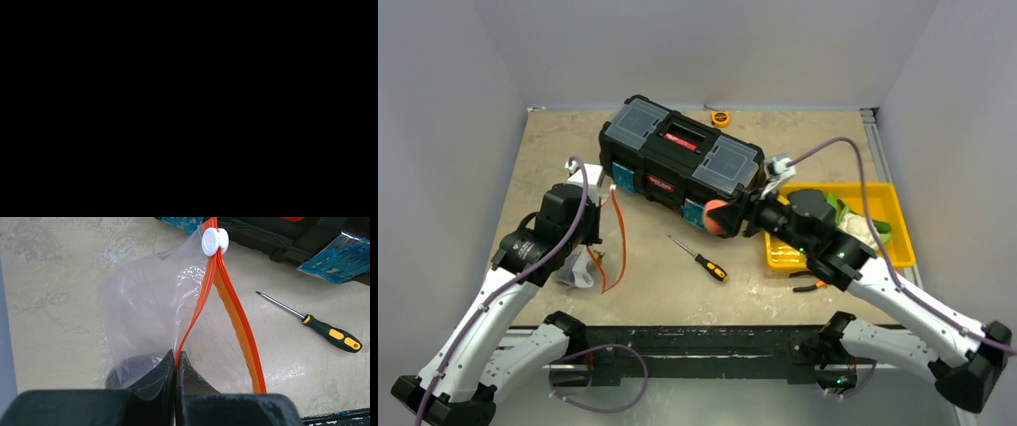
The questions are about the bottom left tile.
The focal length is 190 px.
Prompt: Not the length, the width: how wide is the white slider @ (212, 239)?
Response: About 1.5 cm

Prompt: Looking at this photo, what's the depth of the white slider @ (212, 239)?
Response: About 10.2 cm

